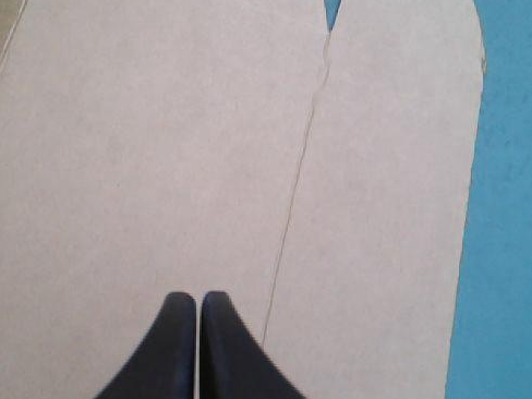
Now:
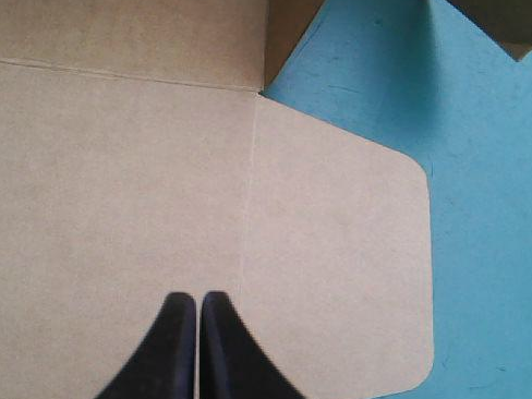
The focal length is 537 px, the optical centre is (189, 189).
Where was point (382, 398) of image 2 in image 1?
out of view
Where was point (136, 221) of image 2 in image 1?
[125, 313]
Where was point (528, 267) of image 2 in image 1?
[508, 360]
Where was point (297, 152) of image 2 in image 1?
[286, 237]
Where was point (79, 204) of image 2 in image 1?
[67, 294]
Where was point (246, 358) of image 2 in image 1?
on the gripper
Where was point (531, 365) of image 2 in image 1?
out of view
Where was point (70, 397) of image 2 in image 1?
out of view
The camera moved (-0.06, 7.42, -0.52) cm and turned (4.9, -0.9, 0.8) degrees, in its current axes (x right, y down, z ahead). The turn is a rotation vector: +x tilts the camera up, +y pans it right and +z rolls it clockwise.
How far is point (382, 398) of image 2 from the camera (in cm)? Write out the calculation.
Match in image 1: out of view, so can't triangulate
Depth by eye ≈ 26.3 cm
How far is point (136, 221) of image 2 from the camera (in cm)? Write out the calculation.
Match in image 1: (125, 313)
Lens distortion: small
Without the rotation = (125, 313) rotated by (-4.9, 0.9, -0.8) degrees = (134, 363)
Disparity in y = 363 - 221 = 142 px
Pixels from centre = 363 - 189 = 174 px
Depth = (focal length · move down - pixels from centre · move ahead) / disparity = (537 · 7.42 - 174 · (-0.52)) / 142 = (3984.54 - (-90.48)) / 142 = 4075.02 / 142 = 28.7 cm
